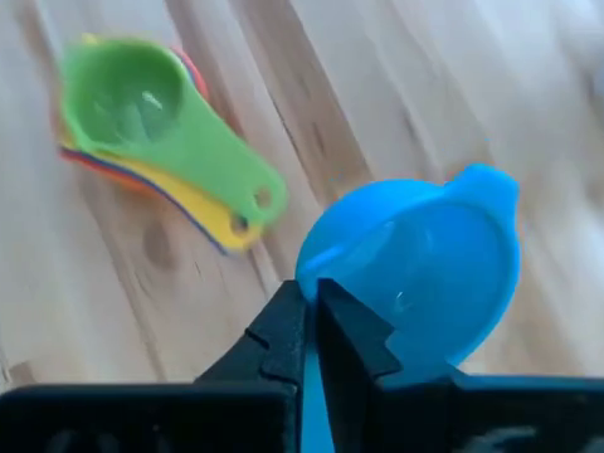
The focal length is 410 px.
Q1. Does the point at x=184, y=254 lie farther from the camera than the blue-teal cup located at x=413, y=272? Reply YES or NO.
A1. YES.

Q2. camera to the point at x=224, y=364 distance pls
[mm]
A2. Roughly 62 mm.

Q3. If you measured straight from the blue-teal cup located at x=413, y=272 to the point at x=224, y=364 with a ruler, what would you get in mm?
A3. Roughly 90 mm.

